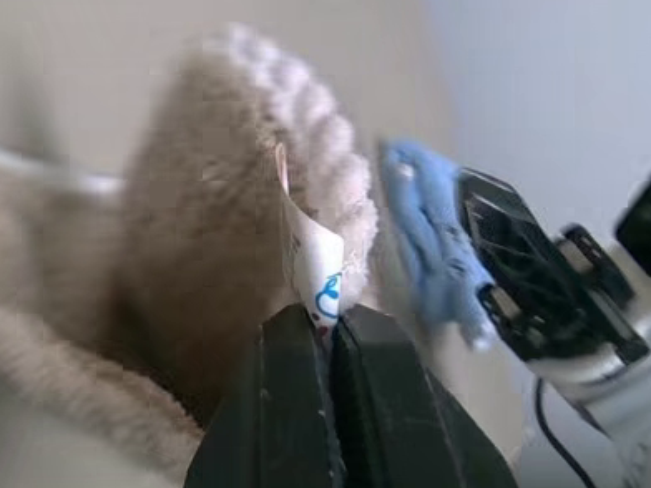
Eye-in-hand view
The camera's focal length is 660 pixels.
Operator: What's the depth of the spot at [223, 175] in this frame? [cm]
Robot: 11.9 cm
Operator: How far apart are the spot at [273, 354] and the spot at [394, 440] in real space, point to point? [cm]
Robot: 1.9 cm
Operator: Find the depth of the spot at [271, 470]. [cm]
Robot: 6.3 cm
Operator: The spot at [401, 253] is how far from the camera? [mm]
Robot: 517 mm
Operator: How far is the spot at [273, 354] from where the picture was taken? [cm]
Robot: 7.8 cm
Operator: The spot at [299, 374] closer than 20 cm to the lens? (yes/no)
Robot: yes
